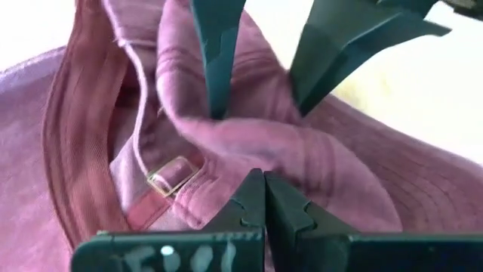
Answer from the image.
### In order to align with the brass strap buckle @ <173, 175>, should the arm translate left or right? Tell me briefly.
For alignment with the brass strap buckle @ <173, 175>, the direction of travel is left.

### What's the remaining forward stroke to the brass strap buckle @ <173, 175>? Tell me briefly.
The gripper's remaining advance to be level with the brass strap buckle @ <173, 175> is 14mm.

